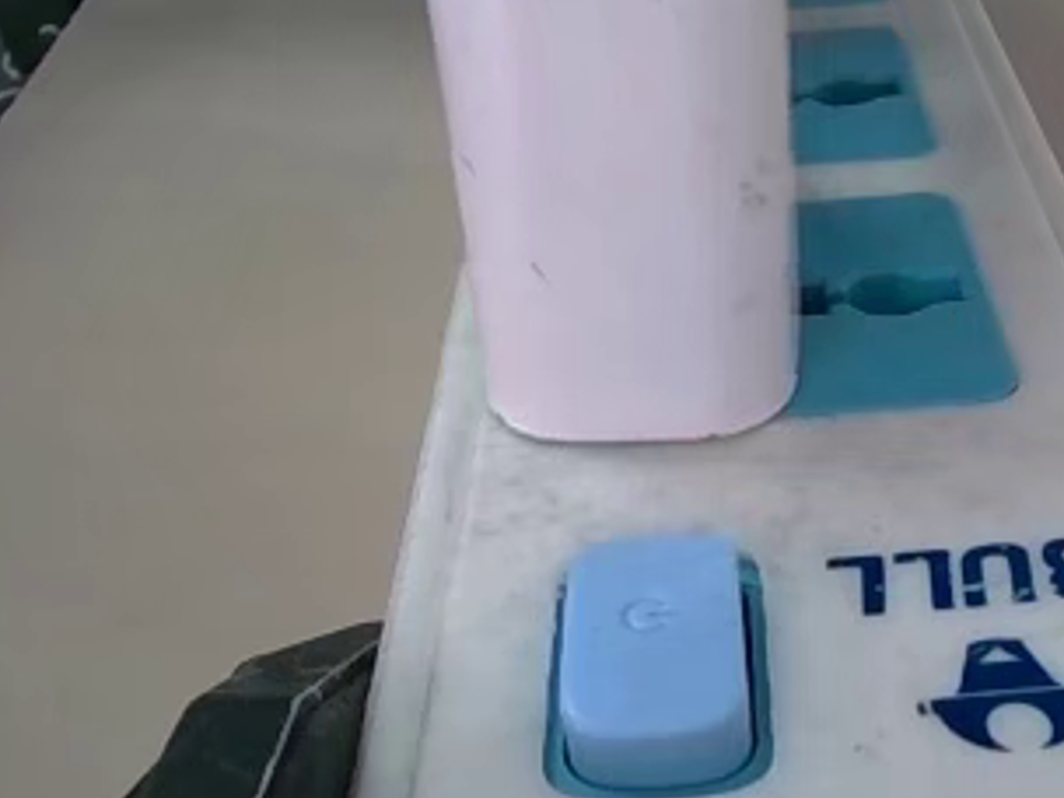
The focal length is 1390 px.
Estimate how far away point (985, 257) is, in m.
0.113
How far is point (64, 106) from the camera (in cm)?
25.3
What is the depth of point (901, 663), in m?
0.080
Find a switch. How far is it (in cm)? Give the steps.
Location: (649, 691)
Opposite edges: (558, 663), (747, 663)
Apparent span = 747 − 558 = 189 px
Real span ≈ 1.0 cm
Depth = focal length × real span ÷ apparent span = 1390 × 1.0 ÷ 189 = 7.4 cm
